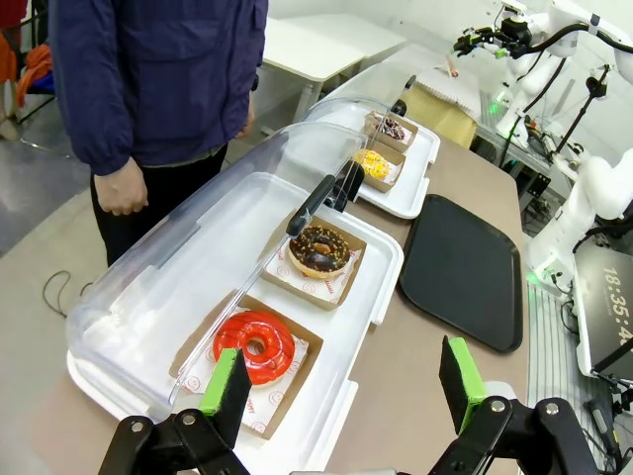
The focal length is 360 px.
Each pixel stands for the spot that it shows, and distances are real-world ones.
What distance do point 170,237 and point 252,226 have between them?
14.3cm

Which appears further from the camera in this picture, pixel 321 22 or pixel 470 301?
pixel 321 22

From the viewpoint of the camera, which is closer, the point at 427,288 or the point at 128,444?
the point at 128,444

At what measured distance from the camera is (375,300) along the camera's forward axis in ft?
1.68

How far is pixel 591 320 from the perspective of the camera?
0.79m

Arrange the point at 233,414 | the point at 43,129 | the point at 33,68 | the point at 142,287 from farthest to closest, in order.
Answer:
the point at 43,129
the point at 33,68
the point at 142,287
the point at 233,414

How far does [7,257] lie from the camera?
116.4 centimetres

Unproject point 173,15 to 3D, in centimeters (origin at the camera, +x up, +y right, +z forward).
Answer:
(33.4, -20.9, 42.3)

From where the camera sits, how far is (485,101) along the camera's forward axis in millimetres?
2073

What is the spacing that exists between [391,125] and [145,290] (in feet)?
2.42

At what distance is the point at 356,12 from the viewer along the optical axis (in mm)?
2262

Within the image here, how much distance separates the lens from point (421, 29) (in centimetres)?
222.6

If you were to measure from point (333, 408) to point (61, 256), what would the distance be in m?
1.44

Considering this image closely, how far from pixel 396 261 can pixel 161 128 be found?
1.492 feet

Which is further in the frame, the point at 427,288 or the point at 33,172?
the point at 33,172

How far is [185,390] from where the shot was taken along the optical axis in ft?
1.17

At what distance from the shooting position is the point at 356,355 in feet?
1.44

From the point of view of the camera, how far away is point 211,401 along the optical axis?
105mm

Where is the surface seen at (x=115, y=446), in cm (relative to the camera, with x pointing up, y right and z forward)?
(-5.7, -5.7, 7.8)

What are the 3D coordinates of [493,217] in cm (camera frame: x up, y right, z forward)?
(6.4, 43.8, 81.5)

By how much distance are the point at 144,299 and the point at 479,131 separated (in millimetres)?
1790

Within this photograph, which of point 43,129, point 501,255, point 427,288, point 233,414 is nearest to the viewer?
point 233,414

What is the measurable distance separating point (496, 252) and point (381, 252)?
0.31m
